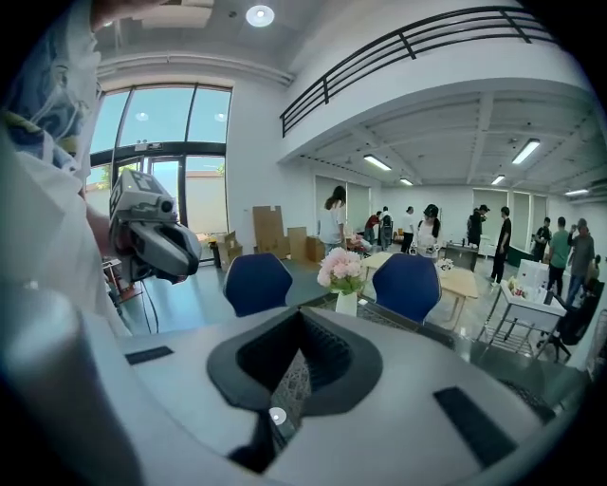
<question>Say the depth of the flowers at (340, 268).</question>
<answer>As far as I can tell, the flowers at (340, 268) are 0.41 m from the camera.</answer>
<question>Which is the more faraway one, the point at (279, 158) or the point at (189, 302)?</question>
<answer>From the camera's viewpoint, the farther of the point at (279, 158) and the point at (189, 302) is the point at (279, 158).</answer>
<question>what depth is the point at (239, 225) at</question>
<answer>From where the picture was taken, the point at (239, 225) is about 3.15 m away.</answer>
<question>Which would the camera see as farther away: the point at (349, 187) or the point at (286, 124)?</question>
<answer>Of the point at (349, 187) and the point at (286, 124), the one farther from the camera is the point at (349, 187).</answer>
<question>Estimate the camera's range to the point at (329, 190).</question>
<answer>The camera sees the point at (329, 190) at a depth of 4.67 m.</answer>
